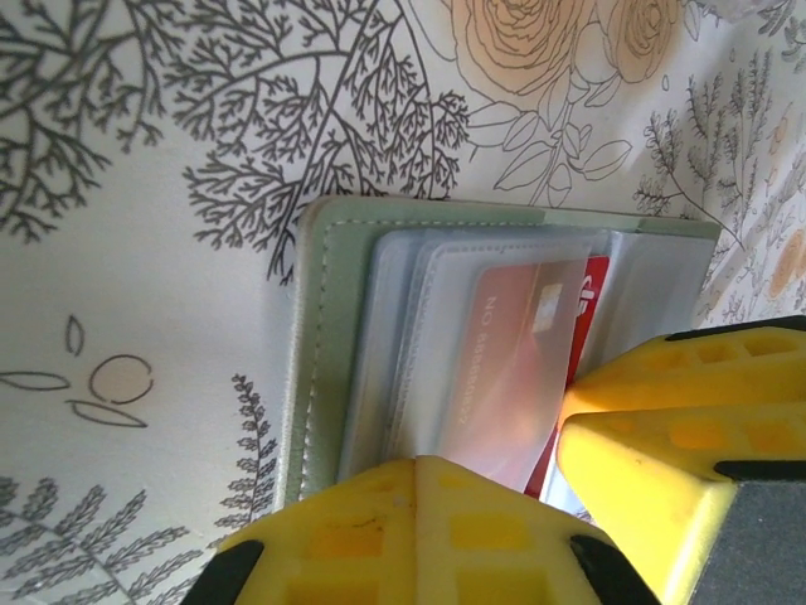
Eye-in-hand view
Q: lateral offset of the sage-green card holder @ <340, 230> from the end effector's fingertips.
Left 1.2 centimeters.
